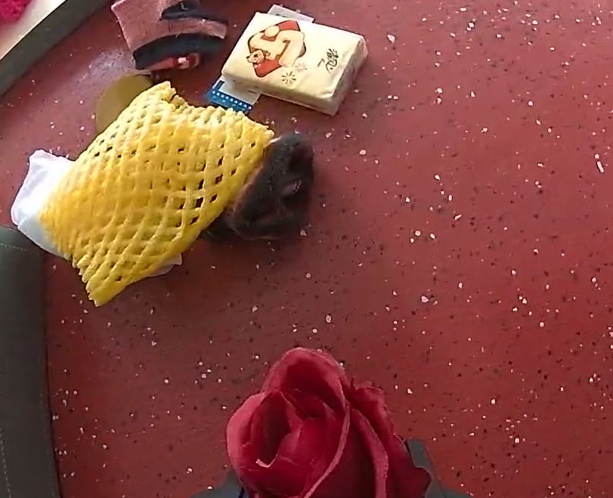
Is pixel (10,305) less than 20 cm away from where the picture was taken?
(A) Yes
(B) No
B
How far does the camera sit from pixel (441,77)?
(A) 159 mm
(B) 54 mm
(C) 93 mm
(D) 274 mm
D
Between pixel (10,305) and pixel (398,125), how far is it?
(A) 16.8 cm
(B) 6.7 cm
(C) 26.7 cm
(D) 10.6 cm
C
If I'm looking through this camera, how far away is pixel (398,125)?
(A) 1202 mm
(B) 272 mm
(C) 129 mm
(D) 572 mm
B
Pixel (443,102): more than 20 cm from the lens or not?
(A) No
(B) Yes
B
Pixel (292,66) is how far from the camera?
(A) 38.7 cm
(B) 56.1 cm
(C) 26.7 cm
C
